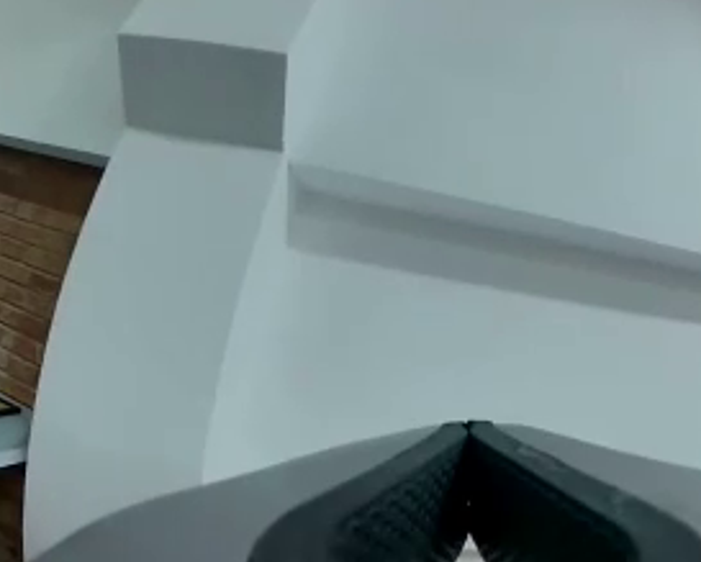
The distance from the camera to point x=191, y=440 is 69cm.
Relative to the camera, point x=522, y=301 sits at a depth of 87cm.
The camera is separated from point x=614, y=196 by 74cm.
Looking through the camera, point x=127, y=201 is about 79cm away.
